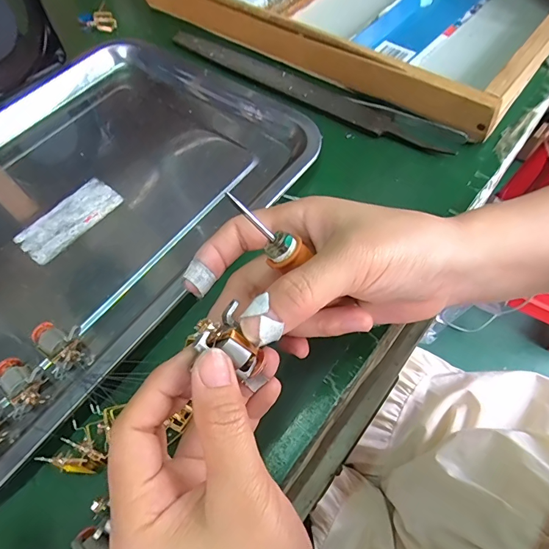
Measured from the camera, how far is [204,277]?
0.19 m

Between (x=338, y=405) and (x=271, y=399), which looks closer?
(x=271, y=399)

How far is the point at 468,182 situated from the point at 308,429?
0.742ft

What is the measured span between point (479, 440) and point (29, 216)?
519 millimetres

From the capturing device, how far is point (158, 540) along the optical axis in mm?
137

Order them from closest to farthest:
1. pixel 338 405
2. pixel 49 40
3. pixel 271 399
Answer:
pixel 271 399 → pixel 338 405 → pixel 49 40

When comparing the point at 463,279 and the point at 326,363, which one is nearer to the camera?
the point at 463,279

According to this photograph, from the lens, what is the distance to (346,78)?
0.37 m

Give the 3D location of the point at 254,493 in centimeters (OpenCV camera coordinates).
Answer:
(-0.7, 7.8, 14.4)

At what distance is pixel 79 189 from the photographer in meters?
0.33

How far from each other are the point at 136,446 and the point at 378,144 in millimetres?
291

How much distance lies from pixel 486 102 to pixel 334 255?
0.23 metres

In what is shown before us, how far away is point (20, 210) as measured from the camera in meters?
0.46

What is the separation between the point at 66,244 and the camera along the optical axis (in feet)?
0.98

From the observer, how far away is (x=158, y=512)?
14.3 centimetres

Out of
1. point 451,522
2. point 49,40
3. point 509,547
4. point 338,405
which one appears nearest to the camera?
point 338,405

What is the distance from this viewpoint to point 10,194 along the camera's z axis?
1.464ft

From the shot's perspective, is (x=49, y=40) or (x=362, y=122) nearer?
(x=362, y=122)

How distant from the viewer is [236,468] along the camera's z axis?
5.72 inches

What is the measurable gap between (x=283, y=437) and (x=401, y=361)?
0.11 meters

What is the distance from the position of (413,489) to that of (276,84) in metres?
0.39

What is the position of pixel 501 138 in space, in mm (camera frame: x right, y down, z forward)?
(191, -115, 338)

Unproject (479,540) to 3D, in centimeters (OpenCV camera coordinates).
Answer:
(15.2, 19.7, 29.8)
